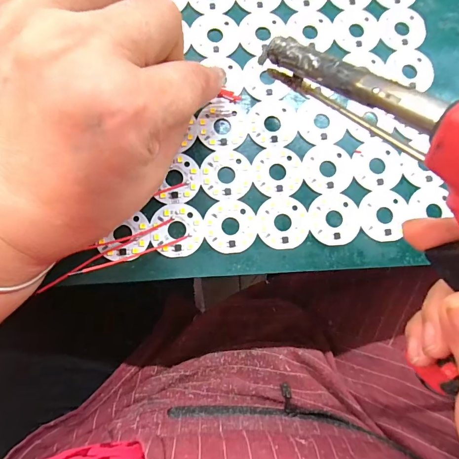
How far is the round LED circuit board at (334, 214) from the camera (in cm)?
19.9
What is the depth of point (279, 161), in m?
0.20
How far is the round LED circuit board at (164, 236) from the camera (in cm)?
19.5
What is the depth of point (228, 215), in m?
0.19
